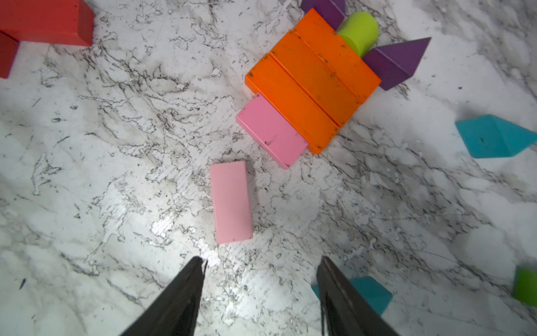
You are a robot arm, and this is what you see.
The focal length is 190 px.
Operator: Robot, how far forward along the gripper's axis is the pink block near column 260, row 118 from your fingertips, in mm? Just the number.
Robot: 96
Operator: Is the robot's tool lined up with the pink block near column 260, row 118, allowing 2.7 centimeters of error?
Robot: No
